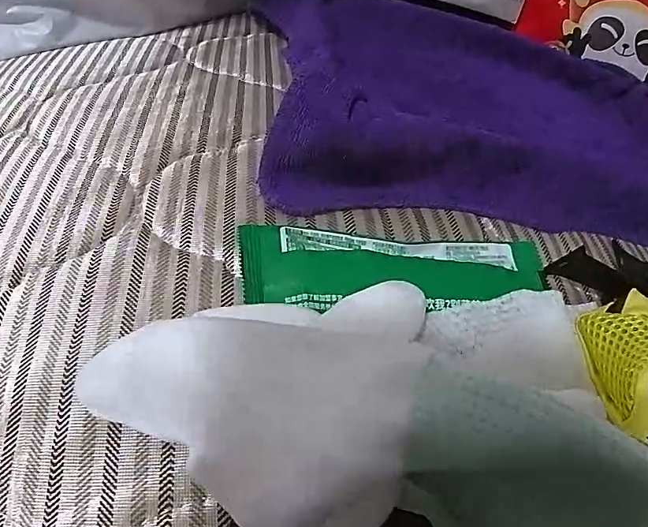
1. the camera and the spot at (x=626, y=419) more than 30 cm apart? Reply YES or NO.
NO
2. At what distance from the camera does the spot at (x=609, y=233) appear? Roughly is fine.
Approx. 23 cm
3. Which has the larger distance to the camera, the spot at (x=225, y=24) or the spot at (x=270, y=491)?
The spot at (x=225, y=24)
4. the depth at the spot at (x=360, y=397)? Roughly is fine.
Approx. 8 cm
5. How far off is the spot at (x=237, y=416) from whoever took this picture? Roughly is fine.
Approx. 8 cm
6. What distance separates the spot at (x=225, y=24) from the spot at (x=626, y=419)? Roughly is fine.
Approx. 35 cm
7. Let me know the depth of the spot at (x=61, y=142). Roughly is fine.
Approx. 20 cm
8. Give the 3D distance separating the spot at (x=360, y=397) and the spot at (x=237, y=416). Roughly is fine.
Approx. 2 cm
